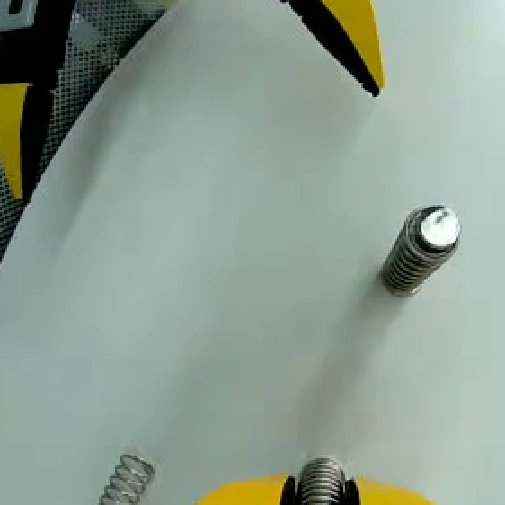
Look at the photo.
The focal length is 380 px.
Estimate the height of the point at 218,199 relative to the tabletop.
approximately 0.0 cm

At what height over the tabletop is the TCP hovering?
approximately 1.5 cm

